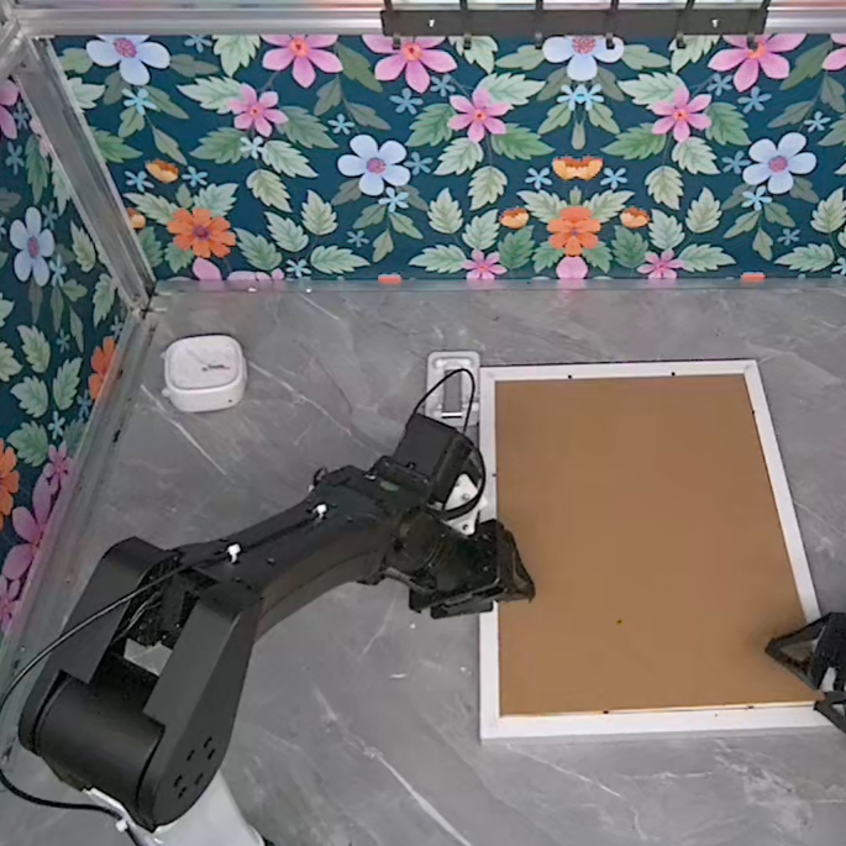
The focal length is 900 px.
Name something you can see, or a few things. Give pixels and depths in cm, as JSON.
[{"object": "white round device", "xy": [200, 372], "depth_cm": 108.9}, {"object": "black hook rail", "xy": [691, 24], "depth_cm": 93.5}]
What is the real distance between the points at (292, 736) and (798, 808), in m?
0.472
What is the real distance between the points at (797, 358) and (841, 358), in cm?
5.6
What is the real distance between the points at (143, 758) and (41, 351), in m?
0.724
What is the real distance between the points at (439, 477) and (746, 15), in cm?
57.0
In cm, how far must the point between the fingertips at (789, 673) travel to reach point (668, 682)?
11.2
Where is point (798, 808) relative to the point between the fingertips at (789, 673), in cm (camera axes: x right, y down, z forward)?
0.2, 11.5, -1.8
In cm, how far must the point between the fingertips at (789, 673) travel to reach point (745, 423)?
31.6
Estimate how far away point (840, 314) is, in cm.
120.6
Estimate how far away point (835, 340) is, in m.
1.165
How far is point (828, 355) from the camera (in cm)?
115.0
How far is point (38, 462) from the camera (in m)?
1.038
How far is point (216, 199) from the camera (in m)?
1.153
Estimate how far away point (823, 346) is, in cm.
116.1
